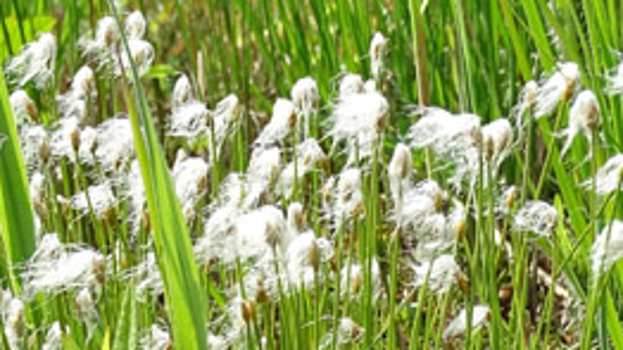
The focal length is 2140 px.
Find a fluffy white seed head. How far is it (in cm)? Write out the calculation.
Pixel: (360, 122)
Edges: (350, 160), (365, 89)
Size in the image = sqrt((365 - 350)^2 + (160 - 89)^2) = 73 px
True size ≈ 2.1 cm
Distance = focal length * true size / size in the image = 2140 * 2.1 / 73 = 61.6 cm
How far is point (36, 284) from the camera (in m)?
0.606
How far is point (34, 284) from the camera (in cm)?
60.8
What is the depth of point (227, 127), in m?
0.697
